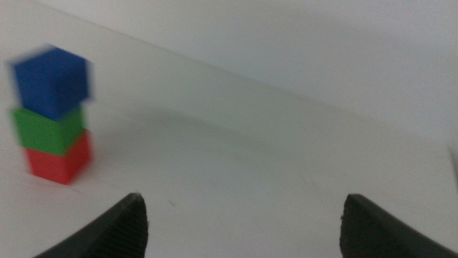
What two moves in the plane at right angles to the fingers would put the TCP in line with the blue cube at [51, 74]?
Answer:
Correction is 173 mm to the left and 13 mm up.
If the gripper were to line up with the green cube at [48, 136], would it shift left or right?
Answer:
Left!
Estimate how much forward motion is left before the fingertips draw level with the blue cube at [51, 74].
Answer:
Still 201 mm.
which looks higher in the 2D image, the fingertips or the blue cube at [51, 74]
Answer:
The blue cube at [51, 74] is higher in the 2D image.
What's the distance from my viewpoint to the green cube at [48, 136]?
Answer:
I'd estimate 336 mm.
